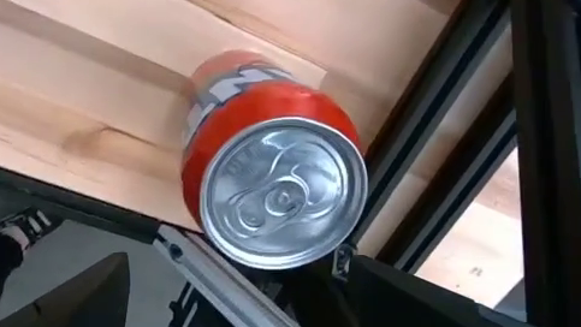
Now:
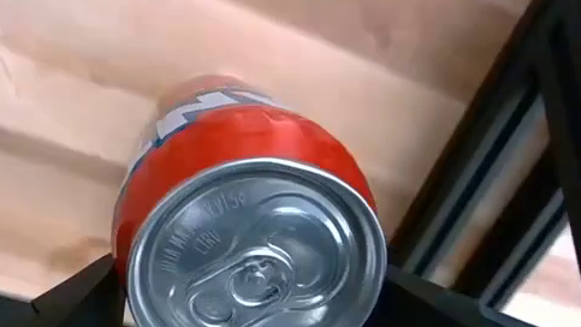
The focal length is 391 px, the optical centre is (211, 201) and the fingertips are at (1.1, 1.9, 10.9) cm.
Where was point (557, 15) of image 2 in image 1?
out of view
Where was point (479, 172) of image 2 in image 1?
[449, 79]
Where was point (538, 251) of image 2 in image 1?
[492, 166]
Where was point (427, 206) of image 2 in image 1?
[403, 111]
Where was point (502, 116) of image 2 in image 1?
[472, 31]
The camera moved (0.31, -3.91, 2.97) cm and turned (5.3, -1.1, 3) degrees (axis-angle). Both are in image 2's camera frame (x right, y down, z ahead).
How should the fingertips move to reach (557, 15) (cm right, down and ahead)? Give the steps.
In image 1: out of view, so can't triangulate
Depth: about 16.4 cm
Right of the camera = (x - centre x) * depth / focal length = (557 - 211) * 16.4 / 391 = 14.5 cm
Down from the camera = (y - centre y) * depth / focal length = (15 - 201) * 16.4 / 391 = -7.8 cm
From the fingertips = (right, down, depth) - fingertips = (14.5, -7.8, 16.4) - (1.1, 1.9, 10.9) = (13.4, -9.7, 5.5) cm
Between the fingers? no
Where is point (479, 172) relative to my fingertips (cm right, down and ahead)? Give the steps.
In image 1: (449, 79)
Lens distortion: small
Without the rotation = (449, 79) rotated by (-5.3, 1.1, -3) degrees = (447, 104)
Disparity in y = 104 - 172 = -68 px
Pixels from centre = 104 - 201 = -97 px
Depth = (focal length * move down - pixels from centre * move ahead) / disparity = (391 * (-3.91) - (-97) * 2.97) / (-68) = (-1528.81 - (-288.09)) / (-68) = -1240.72 / (-68) = 18.2 cm
Right of the camera = (x - centre x) * depth / focal length = (479 - 211) * 18.2 / 391 = 12.5 cm
Down from the camera = (y - centre y) * depth / focal length = (172 - 201) * 18.2 / 391 = -1.3 cm
From the fingertips = (right, down, depth) - fingertips = (12.5, -1.3, 18.2) - (1.1, 1.9, 10.9) = (11.4, -3.2, 7.3) cm
Between the fingers? no
